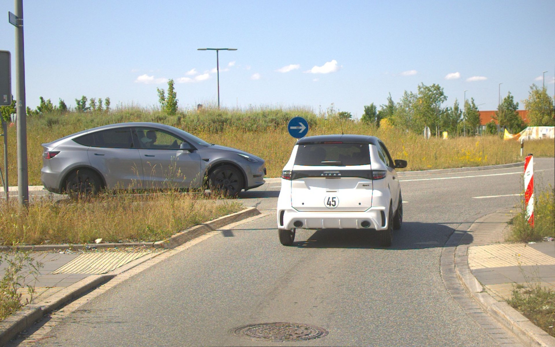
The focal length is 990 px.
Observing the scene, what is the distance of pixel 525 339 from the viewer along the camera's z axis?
24.1 ft

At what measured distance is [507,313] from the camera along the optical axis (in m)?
8.04

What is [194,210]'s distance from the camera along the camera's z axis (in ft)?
50.5

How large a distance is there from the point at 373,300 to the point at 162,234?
4756 millimetres

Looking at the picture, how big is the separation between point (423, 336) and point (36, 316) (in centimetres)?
308

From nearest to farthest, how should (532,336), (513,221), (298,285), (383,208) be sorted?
(532,336) → (298,285) → (383,208) → (513,221)

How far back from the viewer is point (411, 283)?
10193mm

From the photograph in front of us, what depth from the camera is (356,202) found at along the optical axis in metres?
12.8

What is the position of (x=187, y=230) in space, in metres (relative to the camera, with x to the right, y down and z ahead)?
(-1.25, 0.85, 14.08)

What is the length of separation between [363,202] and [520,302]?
459 centimetres

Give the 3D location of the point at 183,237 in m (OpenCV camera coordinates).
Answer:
(-1.26, 0.92, 13.47)

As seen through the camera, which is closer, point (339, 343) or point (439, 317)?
point (339, 343)

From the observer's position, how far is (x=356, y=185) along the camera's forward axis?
12.9 m

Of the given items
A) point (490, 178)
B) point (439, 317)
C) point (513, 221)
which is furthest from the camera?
point (490, 178)

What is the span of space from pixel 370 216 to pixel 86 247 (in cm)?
371

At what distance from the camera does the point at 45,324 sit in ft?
26.3

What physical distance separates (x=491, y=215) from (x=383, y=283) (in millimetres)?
6488

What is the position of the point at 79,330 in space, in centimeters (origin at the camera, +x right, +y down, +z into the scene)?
(-157, 128, 793)

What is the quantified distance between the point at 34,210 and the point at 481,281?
21.2 ft

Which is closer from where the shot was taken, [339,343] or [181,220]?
[339,343]

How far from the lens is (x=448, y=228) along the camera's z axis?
14880 millimetres

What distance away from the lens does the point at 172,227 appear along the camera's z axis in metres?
14.0

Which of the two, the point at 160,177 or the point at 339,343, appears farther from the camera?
the point at 160,177
